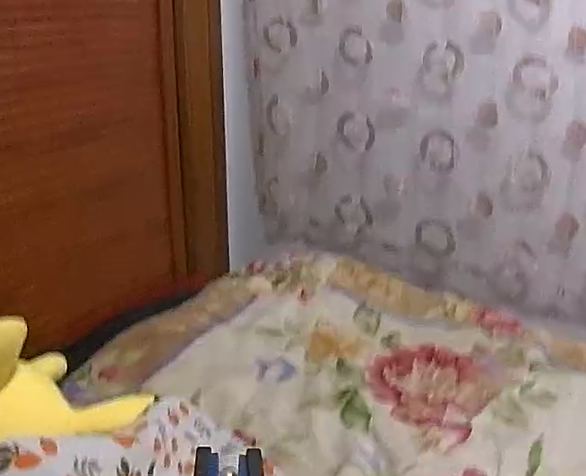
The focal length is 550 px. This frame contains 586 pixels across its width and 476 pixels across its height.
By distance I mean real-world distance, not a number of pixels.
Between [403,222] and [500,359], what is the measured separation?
102.4 centimetres

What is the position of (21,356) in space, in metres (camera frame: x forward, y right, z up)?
(0.951, -0.519, -0.216)

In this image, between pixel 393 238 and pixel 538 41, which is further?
pixel 393 238

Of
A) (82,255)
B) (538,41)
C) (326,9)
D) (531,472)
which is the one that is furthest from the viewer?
(326,9)

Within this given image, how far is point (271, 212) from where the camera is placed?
7.741 feet

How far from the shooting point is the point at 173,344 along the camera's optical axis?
3.413 ft

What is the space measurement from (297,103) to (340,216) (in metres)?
0.479

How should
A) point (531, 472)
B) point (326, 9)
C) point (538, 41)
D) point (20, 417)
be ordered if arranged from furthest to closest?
point (326, 9), point (538, 41), point (531, 472), point (20, 417)

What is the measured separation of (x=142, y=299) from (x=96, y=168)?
1.125 feet

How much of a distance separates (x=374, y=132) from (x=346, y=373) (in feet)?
3.960

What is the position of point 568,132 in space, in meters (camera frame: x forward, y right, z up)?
(1.691, 0.934, 0.387)

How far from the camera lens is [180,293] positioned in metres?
1.285

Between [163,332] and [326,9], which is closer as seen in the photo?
[163,332]

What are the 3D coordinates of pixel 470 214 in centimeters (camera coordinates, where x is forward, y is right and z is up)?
(194.1, 64.6, 9.9)

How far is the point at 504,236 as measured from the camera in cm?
189.7

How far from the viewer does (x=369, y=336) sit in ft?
3.913

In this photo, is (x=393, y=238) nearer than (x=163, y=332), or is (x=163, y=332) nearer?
(x=163, y=332)

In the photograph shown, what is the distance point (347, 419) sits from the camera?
2.988 ft

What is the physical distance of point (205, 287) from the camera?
4.368ft

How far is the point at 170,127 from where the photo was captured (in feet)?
4.087

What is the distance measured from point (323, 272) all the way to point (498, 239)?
2.850 ft

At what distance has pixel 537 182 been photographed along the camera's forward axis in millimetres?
1792

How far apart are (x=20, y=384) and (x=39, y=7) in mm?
674
